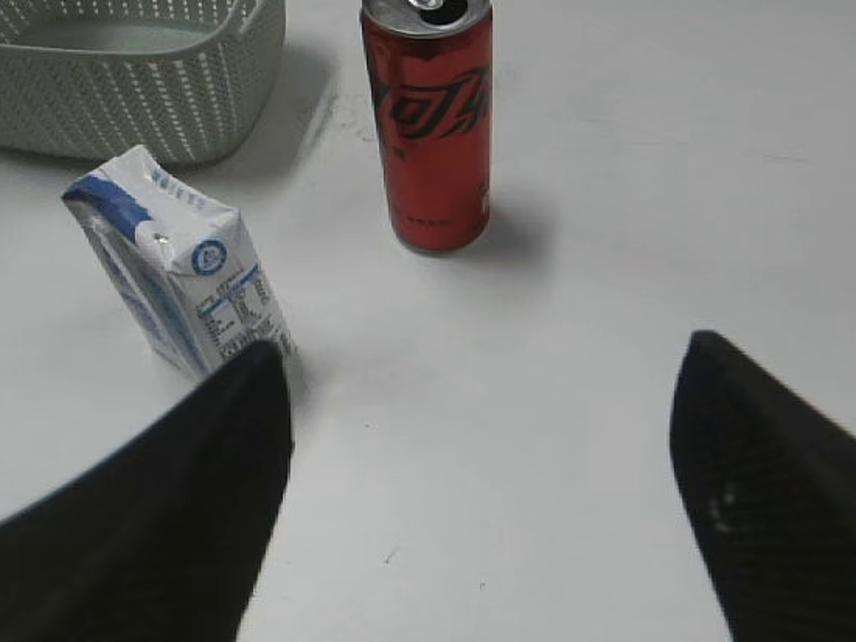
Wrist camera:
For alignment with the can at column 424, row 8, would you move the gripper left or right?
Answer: left
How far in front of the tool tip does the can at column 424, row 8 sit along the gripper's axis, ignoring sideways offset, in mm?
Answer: 215
